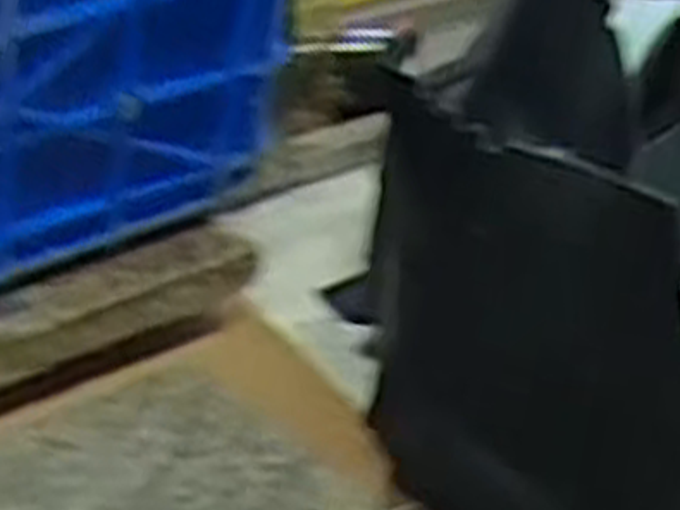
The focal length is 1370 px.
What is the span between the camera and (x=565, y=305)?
0.497 m

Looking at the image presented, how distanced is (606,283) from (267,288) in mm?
273

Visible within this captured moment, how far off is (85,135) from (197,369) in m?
0.121

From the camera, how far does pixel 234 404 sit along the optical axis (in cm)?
62.3

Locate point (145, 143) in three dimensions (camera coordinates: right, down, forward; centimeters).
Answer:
(-9.2, -5.3, 65.2)

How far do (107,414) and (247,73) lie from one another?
0.181 meters

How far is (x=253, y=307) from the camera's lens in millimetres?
717

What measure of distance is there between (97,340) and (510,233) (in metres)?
0.235

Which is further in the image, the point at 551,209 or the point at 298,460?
the point at 298,460

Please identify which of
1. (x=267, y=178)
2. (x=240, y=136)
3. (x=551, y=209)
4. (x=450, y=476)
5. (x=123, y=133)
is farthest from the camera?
(x=267, y=178)

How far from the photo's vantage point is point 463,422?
1.761ft

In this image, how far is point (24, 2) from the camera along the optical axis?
0.558 metres

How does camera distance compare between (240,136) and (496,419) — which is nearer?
(496,419)

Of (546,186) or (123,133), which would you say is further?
(123,133)

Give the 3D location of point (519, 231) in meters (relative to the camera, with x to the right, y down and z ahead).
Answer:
(0.065, -0.008, 0.503)

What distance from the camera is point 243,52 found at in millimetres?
660

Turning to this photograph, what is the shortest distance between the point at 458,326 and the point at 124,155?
0.669 feet

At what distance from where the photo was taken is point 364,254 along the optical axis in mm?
789

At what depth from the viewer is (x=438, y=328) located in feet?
1.750

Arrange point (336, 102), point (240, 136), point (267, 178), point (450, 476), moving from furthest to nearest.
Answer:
point (336, 102) > point (267, 178) > point (240, 136) > point (450, 476)

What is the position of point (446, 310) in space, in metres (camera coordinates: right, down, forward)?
(0.041, 0.022, 0.530)

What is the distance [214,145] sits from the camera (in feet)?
2.262

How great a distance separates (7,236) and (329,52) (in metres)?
0.400
